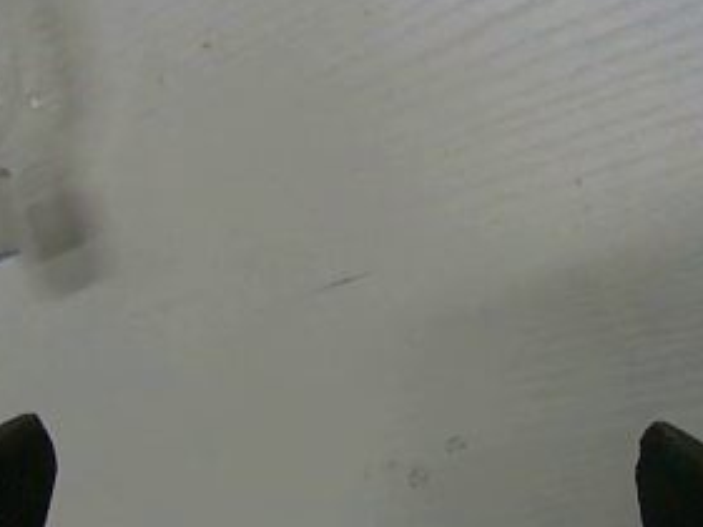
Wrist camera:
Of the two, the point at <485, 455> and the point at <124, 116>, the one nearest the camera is the point at <485, 455>.
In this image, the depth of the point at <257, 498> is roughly 284 mm.
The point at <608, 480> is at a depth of 232 mm.
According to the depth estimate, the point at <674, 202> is 215 mm from the camera.
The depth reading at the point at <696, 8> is 207 mm.
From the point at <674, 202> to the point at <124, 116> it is 155 mm.
